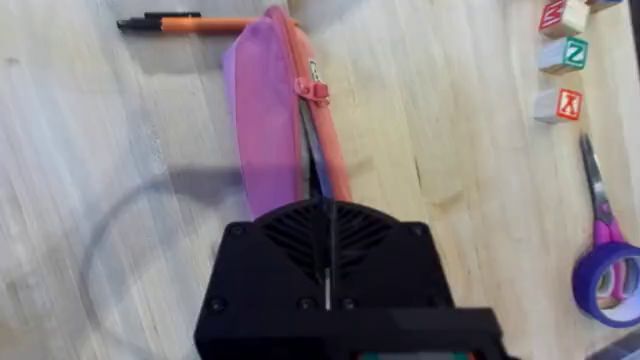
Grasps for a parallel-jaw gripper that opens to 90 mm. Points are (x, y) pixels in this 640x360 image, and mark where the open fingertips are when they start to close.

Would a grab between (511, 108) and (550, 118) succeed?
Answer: No

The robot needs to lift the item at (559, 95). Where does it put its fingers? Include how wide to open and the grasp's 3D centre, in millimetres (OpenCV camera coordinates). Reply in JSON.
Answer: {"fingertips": [[549, 134], [560, 84]], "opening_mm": 57, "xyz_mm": [254, -72, 403]}

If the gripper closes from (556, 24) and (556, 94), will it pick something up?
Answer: No

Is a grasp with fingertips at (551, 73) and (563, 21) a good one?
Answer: No

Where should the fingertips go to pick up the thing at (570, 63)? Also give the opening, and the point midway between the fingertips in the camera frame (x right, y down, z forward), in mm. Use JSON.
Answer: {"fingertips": [[534, 53], [573, 75]], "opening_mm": 57, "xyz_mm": [252, -121, 400]}

